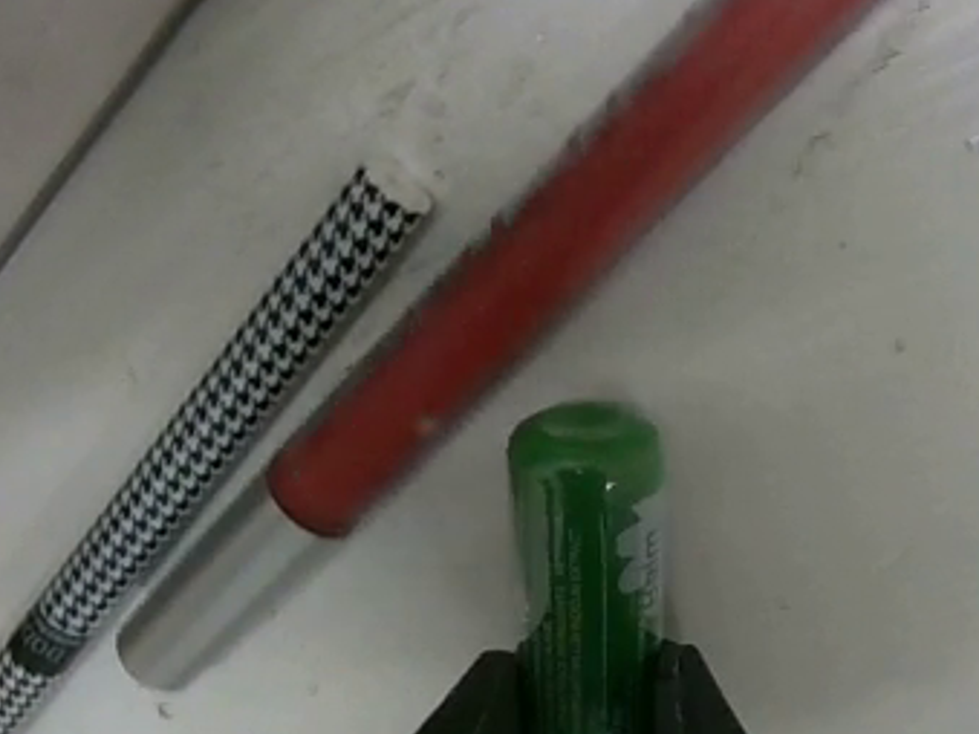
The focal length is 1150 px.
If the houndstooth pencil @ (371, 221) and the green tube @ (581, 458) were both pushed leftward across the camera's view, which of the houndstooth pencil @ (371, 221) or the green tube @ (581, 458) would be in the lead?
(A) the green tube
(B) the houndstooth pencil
B

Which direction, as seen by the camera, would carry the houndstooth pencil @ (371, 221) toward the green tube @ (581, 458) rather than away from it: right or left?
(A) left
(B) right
B

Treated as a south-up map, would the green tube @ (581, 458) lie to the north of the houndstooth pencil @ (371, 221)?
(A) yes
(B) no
A

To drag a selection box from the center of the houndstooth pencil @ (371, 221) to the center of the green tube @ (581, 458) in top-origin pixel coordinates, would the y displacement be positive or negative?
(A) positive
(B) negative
A

